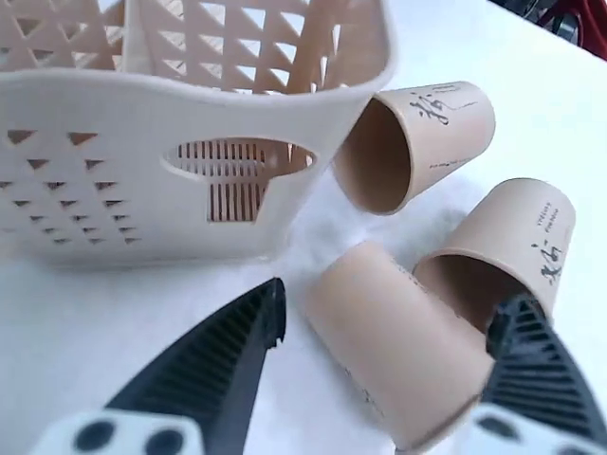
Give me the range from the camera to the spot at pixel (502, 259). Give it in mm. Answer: Approximately 191 mm.
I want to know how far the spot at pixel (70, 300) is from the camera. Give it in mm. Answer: Approximately 228 mm.
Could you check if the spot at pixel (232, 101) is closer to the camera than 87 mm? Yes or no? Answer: No.
